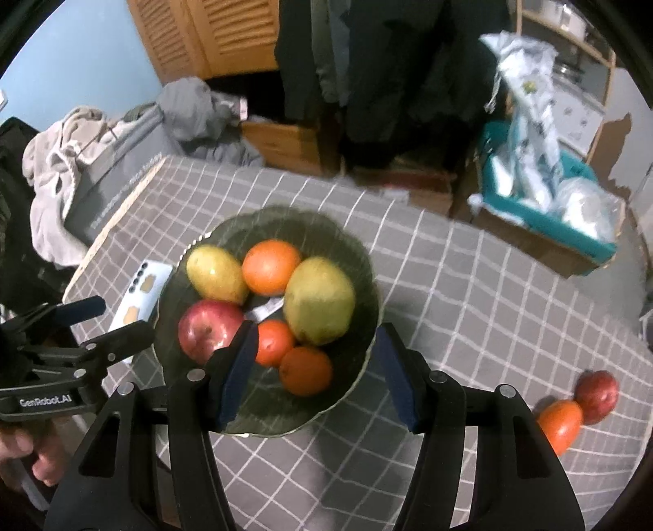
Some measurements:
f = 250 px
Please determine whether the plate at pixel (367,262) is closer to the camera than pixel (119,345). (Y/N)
N
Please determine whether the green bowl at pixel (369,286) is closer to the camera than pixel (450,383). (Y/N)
N
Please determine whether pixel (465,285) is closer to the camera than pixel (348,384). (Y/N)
N
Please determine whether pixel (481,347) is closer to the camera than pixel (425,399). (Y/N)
N
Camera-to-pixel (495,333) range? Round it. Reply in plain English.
About 21 cm from the camera.
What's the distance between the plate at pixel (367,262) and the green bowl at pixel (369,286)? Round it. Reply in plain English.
2 cm or so.
